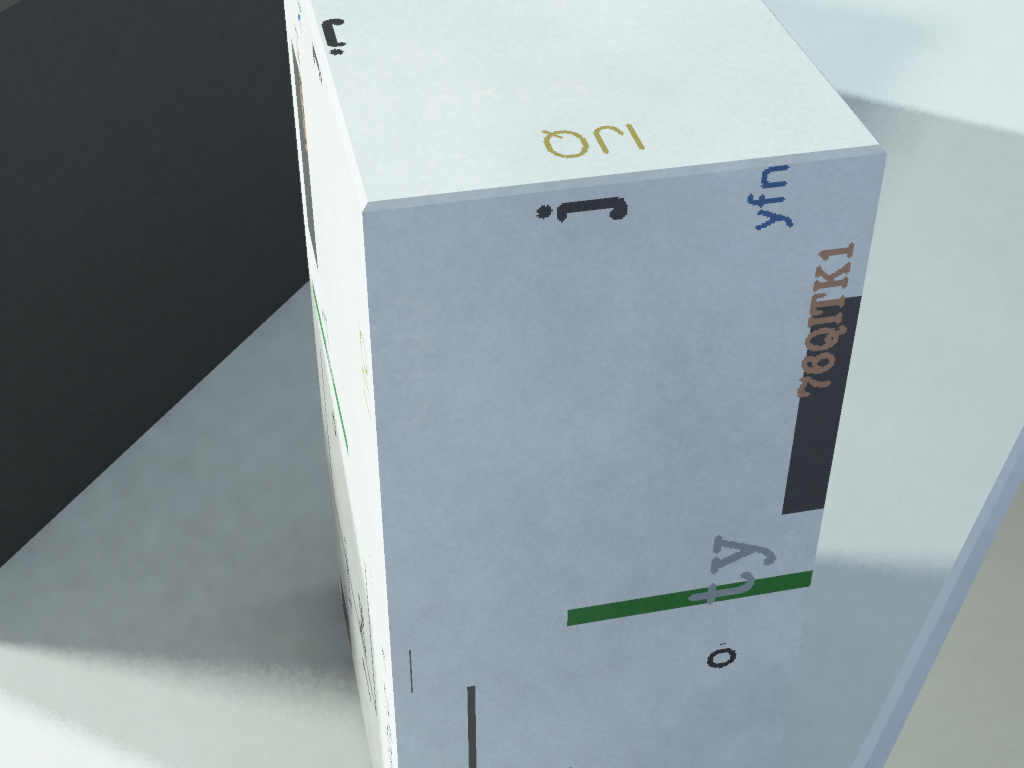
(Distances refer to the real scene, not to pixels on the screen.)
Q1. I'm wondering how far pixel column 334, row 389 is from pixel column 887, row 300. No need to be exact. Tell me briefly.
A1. Approximately 217 mm.

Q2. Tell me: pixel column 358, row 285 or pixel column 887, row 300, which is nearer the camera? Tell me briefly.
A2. Pixel column 358, row 285 is the nearer one.

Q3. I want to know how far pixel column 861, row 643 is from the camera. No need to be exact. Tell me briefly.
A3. 333 mm, roughly.

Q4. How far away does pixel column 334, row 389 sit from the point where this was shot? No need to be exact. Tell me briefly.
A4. I'd say 266 mm.

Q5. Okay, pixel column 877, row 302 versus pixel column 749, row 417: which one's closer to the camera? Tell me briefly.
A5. Pixel column 749, row 417 is closest.

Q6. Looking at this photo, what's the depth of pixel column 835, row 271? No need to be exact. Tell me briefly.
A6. 194 mm.

